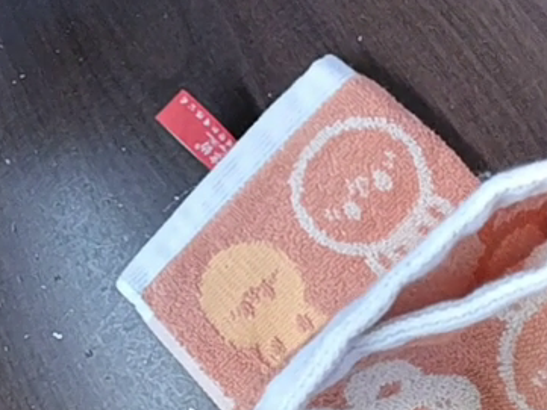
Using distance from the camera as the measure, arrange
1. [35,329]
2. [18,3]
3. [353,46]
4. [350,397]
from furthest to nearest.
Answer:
[18,3] → [35,329] → [353,46] → [350,397]

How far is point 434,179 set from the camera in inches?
6.77

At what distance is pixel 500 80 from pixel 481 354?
105mm

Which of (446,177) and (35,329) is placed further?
(35,329)

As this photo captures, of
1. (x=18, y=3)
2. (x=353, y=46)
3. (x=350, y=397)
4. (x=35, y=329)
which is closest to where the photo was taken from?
(x=350, y=397)

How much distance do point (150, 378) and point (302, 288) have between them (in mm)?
78

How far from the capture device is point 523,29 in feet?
0.605

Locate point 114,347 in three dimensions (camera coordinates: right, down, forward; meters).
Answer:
(-0.069, 0.063, 0.212)

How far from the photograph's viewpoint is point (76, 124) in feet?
0.748

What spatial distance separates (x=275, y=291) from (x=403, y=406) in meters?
0.066

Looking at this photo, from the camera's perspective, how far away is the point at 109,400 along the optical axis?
0.210 m

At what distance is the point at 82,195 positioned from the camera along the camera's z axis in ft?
0.731

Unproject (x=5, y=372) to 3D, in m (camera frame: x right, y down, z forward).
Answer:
(-0.133, 0.087, 0.225)

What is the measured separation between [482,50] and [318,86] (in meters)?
0.071

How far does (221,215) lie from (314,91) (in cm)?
5.8

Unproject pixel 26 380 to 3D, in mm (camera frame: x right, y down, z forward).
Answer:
(-119, 87, 221)

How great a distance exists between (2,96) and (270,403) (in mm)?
230

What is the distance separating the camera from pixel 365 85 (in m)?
0.178

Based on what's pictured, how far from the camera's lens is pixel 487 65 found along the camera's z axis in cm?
18.7

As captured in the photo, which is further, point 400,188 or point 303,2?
point 303,2

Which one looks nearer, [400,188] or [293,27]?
[400,188]

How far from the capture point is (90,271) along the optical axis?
21.8 centimetres

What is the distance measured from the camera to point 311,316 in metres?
0.187
